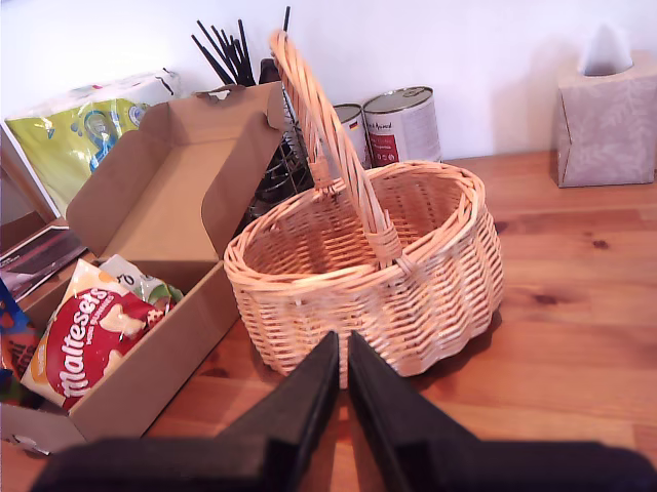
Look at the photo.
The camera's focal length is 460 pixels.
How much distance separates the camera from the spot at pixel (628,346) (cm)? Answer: 34.2 centimeters
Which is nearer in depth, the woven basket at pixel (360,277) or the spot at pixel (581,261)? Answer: The woven basket at pixel (360,277)
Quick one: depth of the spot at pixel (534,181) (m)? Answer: 0.593 meters
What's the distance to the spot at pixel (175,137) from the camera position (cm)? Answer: 65.0 centimeters
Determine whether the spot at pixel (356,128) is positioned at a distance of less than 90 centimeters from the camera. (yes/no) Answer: Yes
